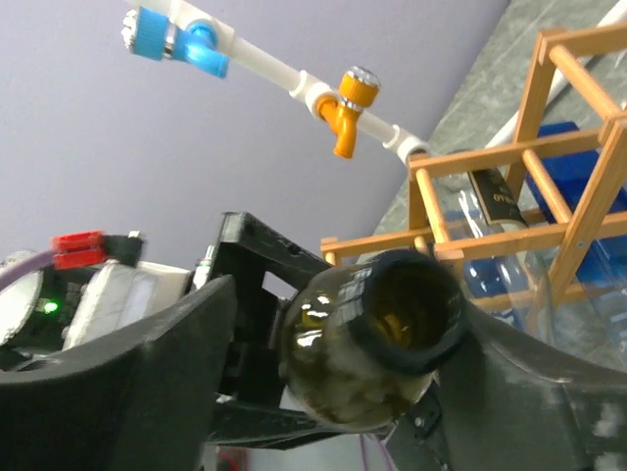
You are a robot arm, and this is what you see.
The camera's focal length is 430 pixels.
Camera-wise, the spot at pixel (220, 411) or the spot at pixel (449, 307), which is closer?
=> The spot at pixel (449, 307).
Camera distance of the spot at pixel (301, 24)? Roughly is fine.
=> 26 in.
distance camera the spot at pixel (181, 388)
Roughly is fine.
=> 4 in.
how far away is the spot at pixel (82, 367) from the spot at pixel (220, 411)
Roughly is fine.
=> 6 in.
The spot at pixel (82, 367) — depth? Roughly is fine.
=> 3 in.
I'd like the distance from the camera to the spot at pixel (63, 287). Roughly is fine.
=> 10 in.
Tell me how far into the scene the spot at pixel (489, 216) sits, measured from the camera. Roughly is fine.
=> 15 in.
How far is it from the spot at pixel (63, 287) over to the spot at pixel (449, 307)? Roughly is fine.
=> 9 in.
